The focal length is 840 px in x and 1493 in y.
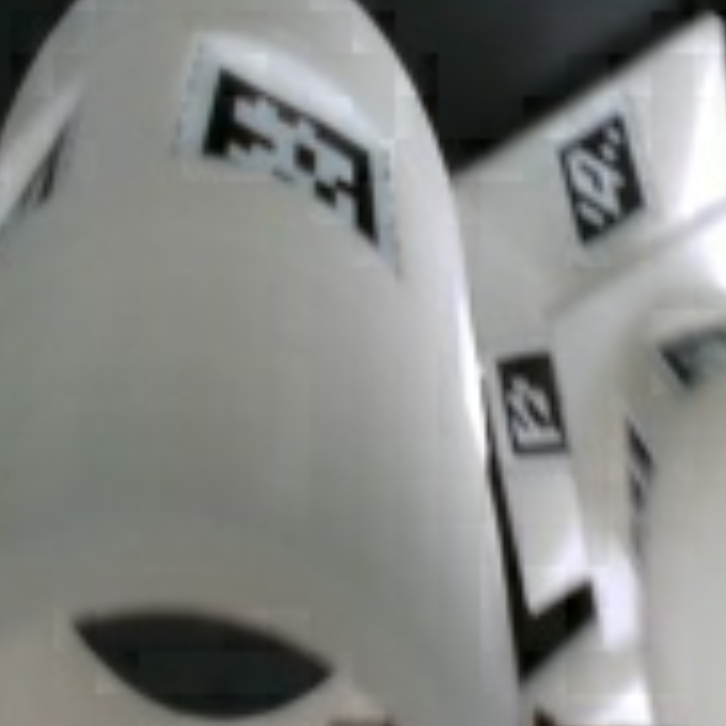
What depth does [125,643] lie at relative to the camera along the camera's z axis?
28.2 cm

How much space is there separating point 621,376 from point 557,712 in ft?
0.31

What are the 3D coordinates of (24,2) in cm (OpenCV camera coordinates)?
(-9.5, -5.7, 24.9)

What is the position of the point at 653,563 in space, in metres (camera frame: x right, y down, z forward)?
(0.055, 0.021, 0.155)

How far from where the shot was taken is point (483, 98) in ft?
0.83

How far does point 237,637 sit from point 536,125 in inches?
5.28

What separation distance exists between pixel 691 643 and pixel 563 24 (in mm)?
137

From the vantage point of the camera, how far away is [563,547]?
258 mm

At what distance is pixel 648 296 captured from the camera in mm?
198

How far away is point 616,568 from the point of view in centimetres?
20.8

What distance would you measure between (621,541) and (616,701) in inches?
2.51

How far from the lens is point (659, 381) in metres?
0.18

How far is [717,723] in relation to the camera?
13.9cm

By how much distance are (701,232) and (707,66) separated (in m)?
0.06

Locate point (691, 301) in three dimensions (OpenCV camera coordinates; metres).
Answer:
(0.078, -0.008, 0.195)

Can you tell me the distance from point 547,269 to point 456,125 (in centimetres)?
3.8

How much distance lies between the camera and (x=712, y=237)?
7.77 inches

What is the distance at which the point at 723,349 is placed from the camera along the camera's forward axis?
0.17m
